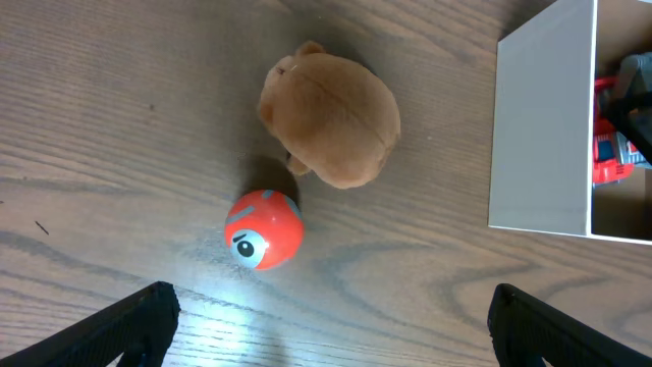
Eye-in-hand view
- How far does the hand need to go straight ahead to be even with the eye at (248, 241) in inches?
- 4.4 in
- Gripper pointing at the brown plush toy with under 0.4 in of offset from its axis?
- no
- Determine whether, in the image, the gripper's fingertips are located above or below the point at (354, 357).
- above
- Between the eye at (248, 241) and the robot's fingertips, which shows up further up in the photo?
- the eye at (248, 241)
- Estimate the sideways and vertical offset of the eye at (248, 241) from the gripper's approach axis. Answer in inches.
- left by 2.1 in, down by 2.4 in
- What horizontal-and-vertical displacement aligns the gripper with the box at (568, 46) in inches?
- right by 7.0 in, up by 2.2 in
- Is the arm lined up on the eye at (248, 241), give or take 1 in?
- no
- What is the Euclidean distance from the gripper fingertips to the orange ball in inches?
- 5.3 in
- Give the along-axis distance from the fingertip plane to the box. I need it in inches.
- 7.5 in
